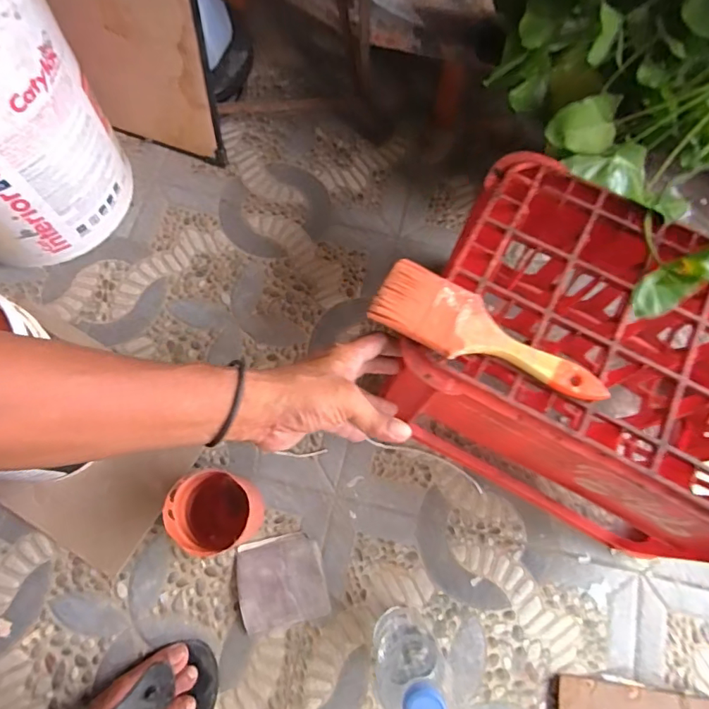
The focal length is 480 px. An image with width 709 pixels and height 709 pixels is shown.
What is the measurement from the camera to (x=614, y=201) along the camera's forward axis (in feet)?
1.55

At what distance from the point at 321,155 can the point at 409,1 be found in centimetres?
24.4

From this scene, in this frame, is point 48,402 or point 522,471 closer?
point 48,402

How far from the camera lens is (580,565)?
607 mm

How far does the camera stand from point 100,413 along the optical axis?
306 mm

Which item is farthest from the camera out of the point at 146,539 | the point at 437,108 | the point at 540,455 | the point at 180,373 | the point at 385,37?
the point at 437,108

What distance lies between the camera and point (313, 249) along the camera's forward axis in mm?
731

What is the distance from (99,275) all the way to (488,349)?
0.58 meters

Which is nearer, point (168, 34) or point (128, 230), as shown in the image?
point (168, 34)

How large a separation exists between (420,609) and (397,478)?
157 mm

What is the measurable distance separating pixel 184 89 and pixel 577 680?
0.90 metres

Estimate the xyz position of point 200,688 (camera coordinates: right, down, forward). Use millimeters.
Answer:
(-175, 380, 541)

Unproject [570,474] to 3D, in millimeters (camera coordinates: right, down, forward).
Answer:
(213, 118, 468)

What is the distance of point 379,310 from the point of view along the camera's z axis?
0.41m

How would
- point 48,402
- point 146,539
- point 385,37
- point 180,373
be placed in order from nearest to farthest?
point 48,402, point 180,373, point 146,539, point 385,37

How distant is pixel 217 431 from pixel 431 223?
0.54 meters

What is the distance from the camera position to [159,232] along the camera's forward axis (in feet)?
2.39

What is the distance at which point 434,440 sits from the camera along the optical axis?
2.032 ft

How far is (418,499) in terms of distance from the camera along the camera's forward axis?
0.62 metres

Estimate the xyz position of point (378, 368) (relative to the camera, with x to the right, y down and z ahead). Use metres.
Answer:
(0.024, 0.014, 0.469)

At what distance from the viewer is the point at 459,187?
0.78 meters

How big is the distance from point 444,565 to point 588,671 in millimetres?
202
